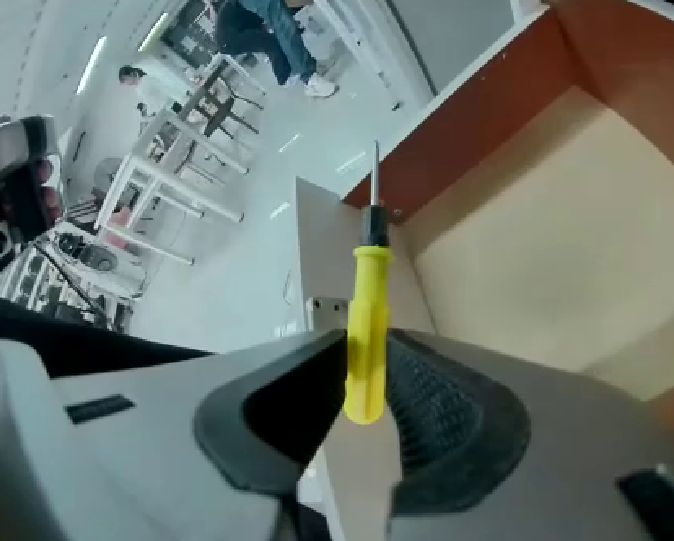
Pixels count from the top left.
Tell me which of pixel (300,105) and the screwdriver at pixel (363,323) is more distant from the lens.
Pixel (300,105)
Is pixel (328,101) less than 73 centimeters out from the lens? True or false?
False
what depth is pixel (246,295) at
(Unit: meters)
About 1.352 meters
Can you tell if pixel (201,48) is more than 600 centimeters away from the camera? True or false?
False
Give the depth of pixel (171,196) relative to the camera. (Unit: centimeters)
About 211.6 centimeters
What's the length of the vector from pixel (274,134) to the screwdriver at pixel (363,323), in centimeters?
About 214.8 centimeters
